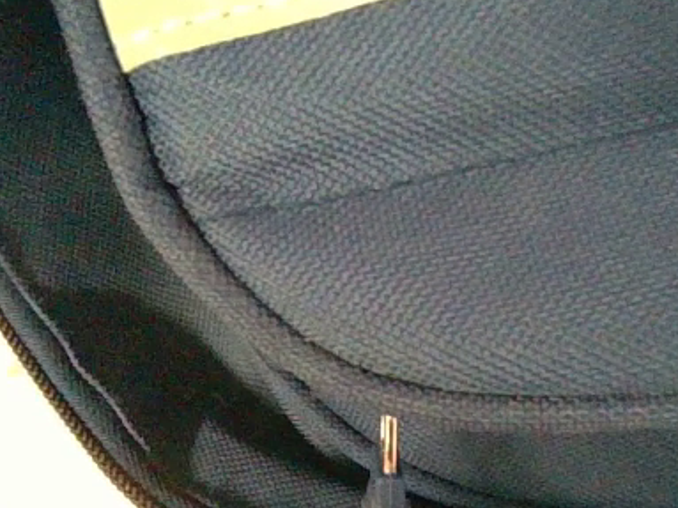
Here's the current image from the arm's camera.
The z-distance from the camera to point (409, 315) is 86 mm.
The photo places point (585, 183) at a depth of 82 mm.
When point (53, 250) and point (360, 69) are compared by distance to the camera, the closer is point (360, 69).
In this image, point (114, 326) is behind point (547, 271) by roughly 44 mm.
